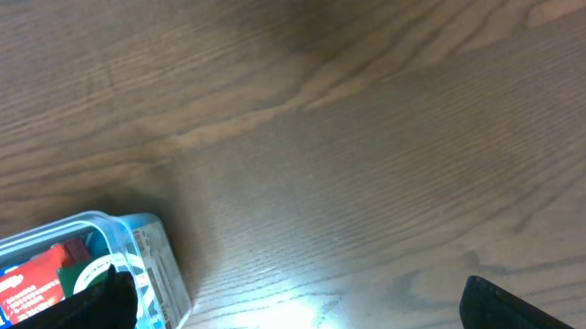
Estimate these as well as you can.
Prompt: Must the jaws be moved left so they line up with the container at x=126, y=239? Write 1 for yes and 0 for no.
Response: 1

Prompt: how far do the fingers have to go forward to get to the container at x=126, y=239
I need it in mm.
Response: 136 millimetres

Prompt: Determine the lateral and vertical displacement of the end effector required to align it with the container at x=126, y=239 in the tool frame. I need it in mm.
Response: 132 millimetres left, then 74 millimetres down

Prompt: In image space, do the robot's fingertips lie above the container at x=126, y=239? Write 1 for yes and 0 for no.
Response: 0

